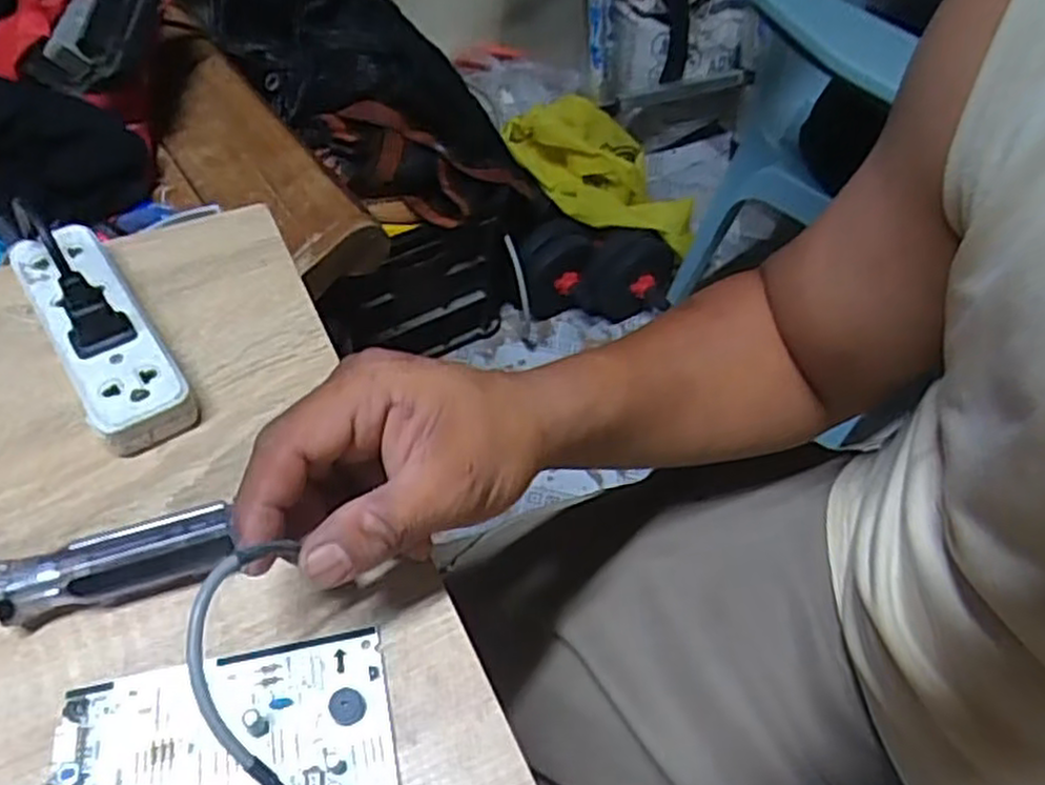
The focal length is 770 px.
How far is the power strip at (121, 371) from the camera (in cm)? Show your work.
Edge pixels: (29, 240), (153, 447)
Real size: about 12.0 cm
Size in pixels = sqrt((153 - 29)^2 + (447 - 240)^2) = 241 px
Distance = focal length * real size / size in pixels = 770 * 12.0 / 241 = 38.3 cm
